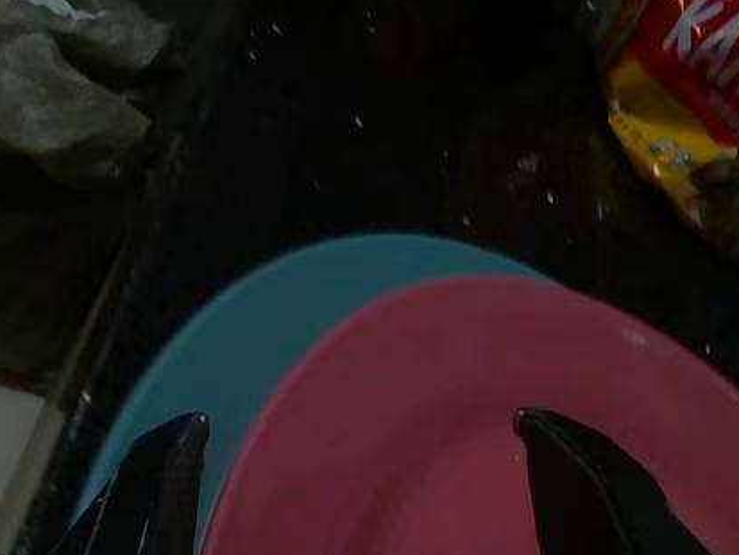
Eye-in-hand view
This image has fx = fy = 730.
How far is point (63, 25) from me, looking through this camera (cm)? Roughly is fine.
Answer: 73cm
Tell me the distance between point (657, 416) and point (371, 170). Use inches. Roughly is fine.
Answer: 4in
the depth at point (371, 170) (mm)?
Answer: 237mm
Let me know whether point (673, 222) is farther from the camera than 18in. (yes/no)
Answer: No
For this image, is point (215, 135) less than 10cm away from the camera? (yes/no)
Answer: No
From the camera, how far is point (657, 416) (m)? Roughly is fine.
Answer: 0.20m
